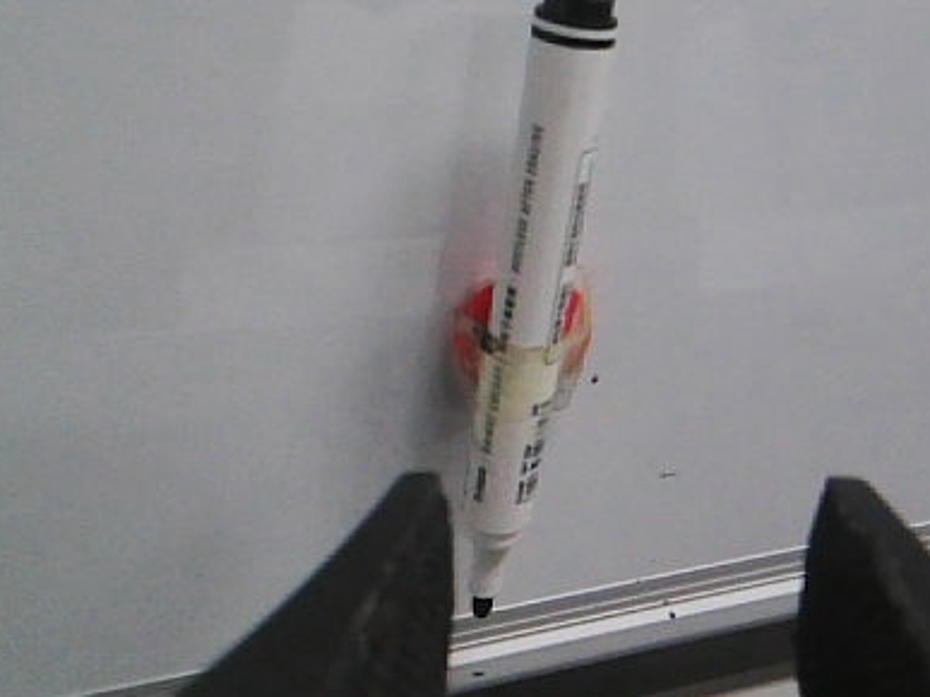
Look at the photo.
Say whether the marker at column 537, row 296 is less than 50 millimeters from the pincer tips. No
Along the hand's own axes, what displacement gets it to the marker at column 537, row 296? Left by 17 millimeters; down by 21 millimeters; forward by 109 millimeters
